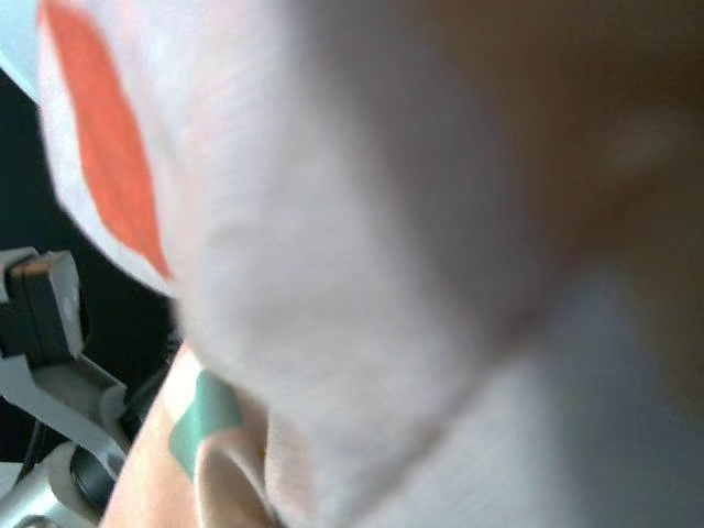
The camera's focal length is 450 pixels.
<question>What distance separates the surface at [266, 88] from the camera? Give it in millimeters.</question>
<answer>Maybe 75 mm.</answer>
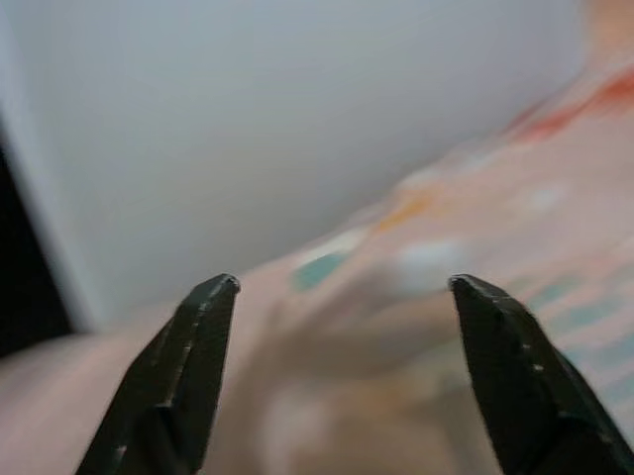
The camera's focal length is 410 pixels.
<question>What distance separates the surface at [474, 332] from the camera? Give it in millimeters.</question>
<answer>Maybe 98 mm.</answer>
